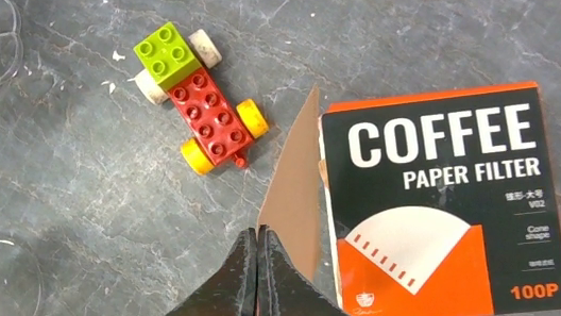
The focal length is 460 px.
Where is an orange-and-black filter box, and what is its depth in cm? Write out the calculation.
Position in the image: (448, 252)
Edge pixels: (330, 218), (554, 194)
Span in pixels = √((554 − 330)² + (218 − 194)²) = 225 px
Actual span ≈ 12.9 cm
Distance = focal length × actual span ÷ span in pixels = 460 × 12.9 ÷ 225 = 26.4 cm
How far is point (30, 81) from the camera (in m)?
0.370
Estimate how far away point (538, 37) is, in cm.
32.1
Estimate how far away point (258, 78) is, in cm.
34.6
